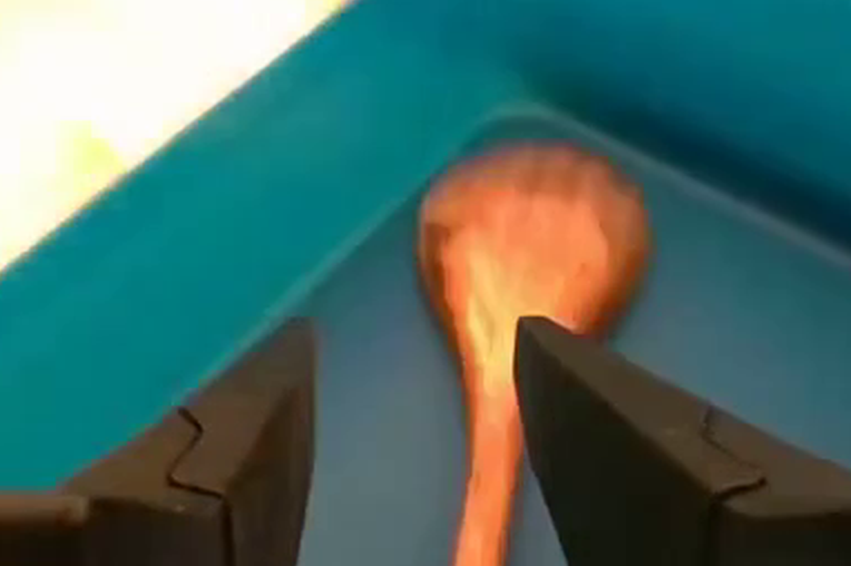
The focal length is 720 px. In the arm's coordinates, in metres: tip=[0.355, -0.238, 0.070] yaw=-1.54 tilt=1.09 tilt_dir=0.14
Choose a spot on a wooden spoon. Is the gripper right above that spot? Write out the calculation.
Wooden spoon: at (531, 215)
Spot straight below the gripper: (452, 509)
Error right in the picture ~ 0.029 m
Error up in the picture ~ 0.066 m
Picture right, in the arm's axes = (cos(yaw), sin(yaw)) = (cos(-1.54), sin(-1.54)) = (0.031, -1.000)
Picture up, in the arm's axes = (-sin(yaw), cos(yaw)) = (1.000, 0.031)
Move = error right * picture right + error up * picture up = 0.029 * (0.031, -1.000) + 0.066 * (1.000, 0.031) = (0.067, -0.027) m
Target = tip + move = (0.355, -0.238) + (0.067, -0.027) = (0.422, -0.265) m
Distance to move = sqrt(0.067**2 + (-0.027)**2) = 0.072 m
Lined up (within 0.02 m)? 0.072 >= 0.02, so no
